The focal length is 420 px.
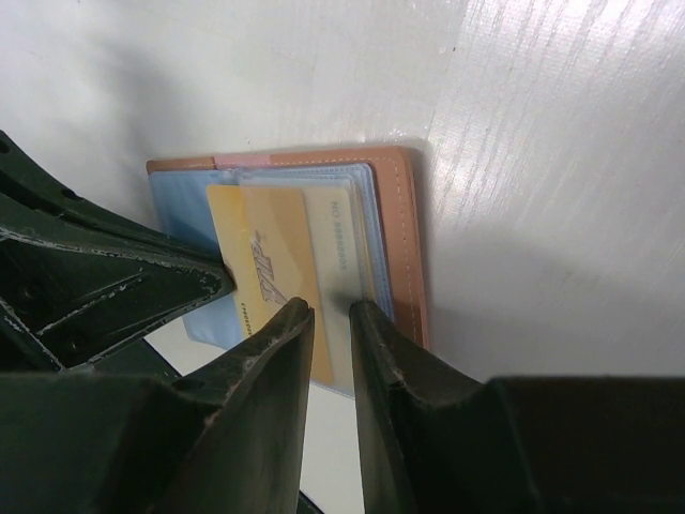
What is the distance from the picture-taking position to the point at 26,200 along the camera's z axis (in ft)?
0.54

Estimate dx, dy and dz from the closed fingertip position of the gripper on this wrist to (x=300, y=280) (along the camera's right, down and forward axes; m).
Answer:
(-0.013, -0.008, 0.016)

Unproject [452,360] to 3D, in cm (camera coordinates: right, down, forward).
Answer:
(3.8, 3.6, 14.3)

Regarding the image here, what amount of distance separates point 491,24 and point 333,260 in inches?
3.38

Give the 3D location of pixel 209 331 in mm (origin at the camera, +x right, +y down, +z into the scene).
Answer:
(-70, 42, 226)

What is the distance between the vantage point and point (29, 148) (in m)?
0.32

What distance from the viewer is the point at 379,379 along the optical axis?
0.08 metres

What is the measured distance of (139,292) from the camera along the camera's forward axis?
0.18m

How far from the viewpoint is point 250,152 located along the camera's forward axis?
0.561 ft

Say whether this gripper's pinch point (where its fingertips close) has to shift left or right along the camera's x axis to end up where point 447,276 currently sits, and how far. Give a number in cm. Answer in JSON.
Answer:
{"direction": "right", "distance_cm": 3.7}

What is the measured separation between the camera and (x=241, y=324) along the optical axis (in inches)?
8.01

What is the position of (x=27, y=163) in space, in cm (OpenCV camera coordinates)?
(-13.2, -3.8, 17.6)

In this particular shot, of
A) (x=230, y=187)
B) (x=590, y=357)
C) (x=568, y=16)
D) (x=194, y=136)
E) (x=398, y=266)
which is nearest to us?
(x=568, y=16)

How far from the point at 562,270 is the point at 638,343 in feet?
0.08

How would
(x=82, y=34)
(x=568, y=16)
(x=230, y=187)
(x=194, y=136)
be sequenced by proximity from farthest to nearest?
(x=82, y=34), (x=194, y=136), (x=230, y=187), (x=568, y=16)

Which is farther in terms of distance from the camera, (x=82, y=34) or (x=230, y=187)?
(x=82, y=34)

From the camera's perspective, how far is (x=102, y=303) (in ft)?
0.60

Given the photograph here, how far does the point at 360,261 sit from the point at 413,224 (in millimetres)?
24

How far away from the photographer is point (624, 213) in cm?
10.0

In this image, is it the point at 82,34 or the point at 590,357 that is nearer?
the point at 590,357

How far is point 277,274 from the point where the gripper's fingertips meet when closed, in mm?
33

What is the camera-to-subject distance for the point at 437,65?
0.12 m

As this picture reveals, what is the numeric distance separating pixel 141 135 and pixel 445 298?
176 millimetres

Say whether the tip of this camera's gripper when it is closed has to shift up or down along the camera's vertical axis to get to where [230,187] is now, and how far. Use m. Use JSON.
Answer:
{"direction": "up", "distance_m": 0.045}

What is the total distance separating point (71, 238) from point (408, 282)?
131 millimetres

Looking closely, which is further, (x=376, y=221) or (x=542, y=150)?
(x=376, y=221)
